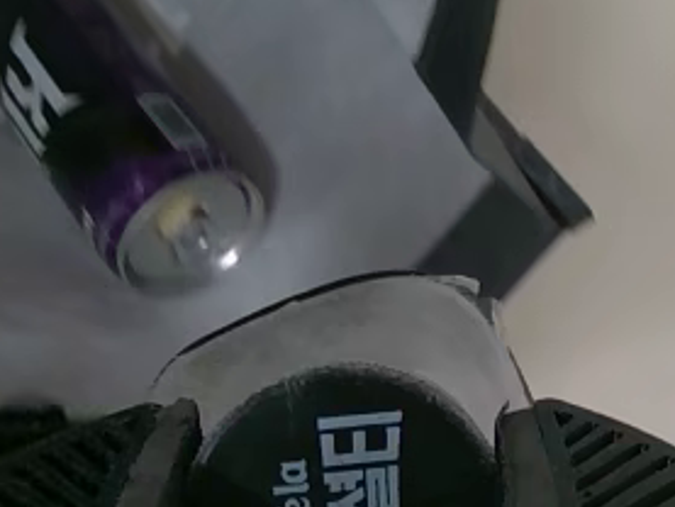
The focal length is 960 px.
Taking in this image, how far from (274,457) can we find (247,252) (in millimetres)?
243

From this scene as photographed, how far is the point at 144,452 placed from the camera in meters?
0.11

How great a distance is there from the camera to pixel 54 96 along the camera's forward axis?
0.34 m

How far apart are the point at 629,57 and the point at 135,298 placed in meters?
0.23

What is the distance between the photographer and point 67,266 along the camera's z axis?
0.33 meters

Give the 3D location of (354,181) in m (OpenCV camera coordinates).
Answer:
(0.006, -0.023, 0.328)

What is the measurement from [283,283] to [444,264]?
64 millimetres

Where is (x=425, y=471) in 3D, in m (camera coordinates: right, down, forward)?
(0.010, 0.024, 0.102)

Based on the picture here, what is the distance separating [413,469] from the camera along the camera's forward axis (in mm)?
103

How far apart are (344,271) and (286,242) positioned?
0.03 meters

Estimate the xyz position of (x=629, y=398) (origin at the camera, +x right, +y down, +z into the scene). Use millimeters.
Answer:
(114, 56, 362)

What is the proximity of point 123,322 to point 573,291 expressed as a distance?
17.6cm

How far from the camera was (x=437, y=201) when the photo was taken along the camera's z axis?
0.30 meters

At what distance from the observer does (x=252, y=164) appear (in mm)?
356

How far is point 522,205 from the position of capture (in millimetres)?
277

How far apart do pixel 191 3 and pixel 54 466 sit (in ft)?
1.03

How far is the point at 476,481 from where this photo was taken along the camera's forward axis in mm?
102

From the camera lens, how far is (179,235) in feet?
1.06
